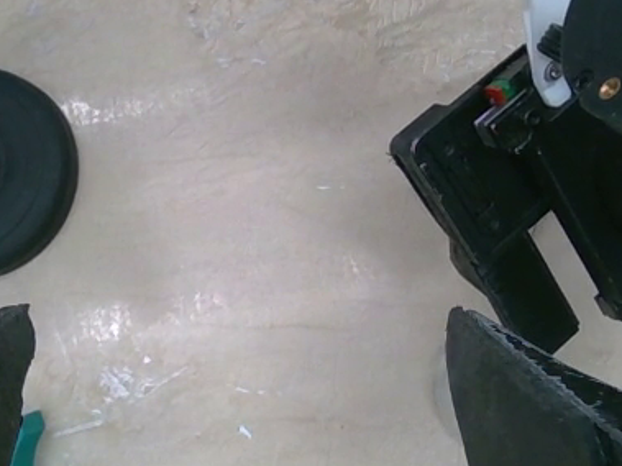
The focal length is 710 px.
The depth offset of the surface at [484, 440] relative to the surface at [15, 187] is -0.21 meters.
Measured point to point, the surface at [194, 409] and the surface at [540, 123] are 0.22 meters apart.
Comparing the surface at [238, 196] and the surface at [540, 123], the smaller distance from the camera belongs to the surface at [540, 123].
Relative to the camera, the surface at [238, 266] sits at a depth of 0.35 meters.
